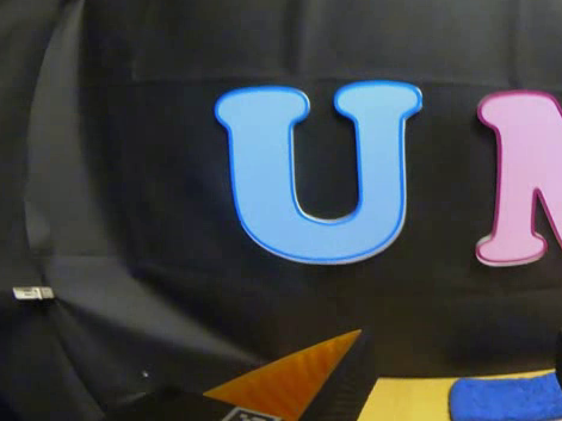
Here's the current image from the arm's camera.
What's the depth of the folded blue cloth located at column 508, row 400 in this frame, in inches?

It's 20.5 inches away.

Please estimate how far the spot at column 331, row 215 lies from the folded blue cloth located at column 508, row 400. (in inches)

roughly 19.1 inches

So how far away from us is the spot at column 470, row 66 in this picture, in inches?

About 18.5 inches.

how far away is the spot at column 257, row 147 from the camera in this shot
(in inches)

Roughly 23.7 inches.

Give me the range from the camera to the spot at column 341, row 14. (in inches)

I'd estimate 21.0 inches.

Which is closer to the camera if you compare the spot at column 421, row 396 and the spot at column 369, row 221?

The spot at column 369, row 221 is closer.

